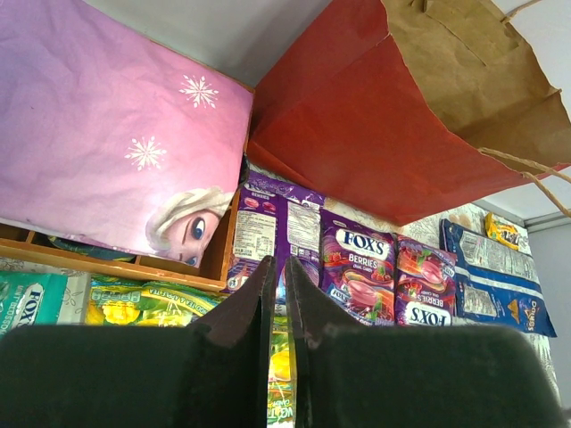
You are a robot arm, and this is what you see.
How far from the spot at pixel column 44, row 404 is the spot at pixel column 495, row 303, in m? Approx. 0.766 m
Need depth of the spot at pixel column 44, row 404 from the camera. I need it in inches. Approx. 1.2 in
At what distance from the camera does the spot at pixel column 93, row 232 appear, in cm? Approx. 27.5 cm
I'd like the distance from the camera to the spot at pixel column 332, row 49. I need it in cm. Approx. 31.8 cm
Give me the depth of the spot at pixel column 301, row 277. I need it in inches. Approx. 4.4 in
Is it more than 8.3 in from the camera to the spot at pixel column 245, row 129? Yes
